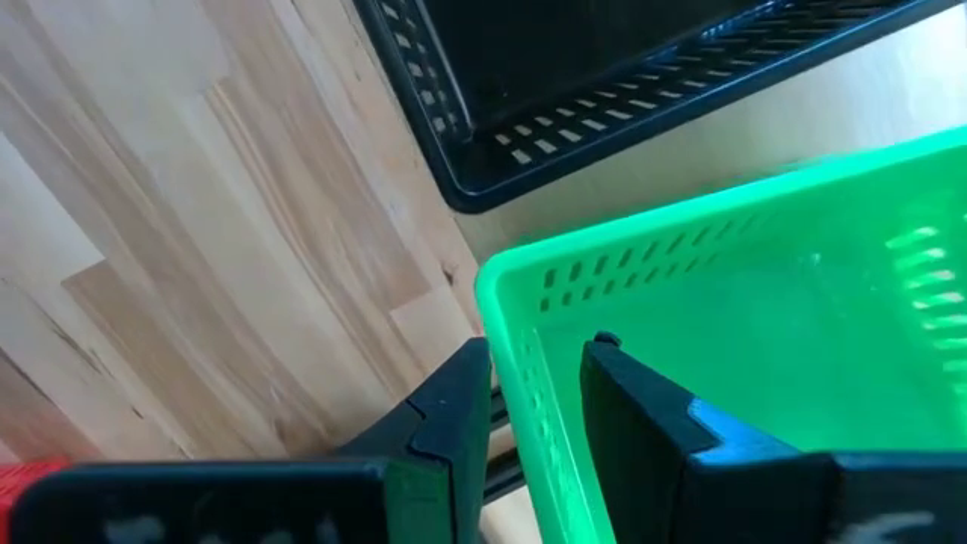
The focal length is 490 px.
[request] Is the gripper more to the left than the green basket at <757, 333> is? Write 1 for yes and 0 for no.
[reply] 1
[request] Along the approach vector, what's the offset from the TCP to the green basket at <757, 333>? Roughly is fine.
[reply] 5 centimeters.
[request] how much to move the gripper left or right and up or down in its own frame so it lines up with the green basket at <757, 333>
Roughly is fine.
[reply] 8 centimeters to the right, 2 centimeters down.
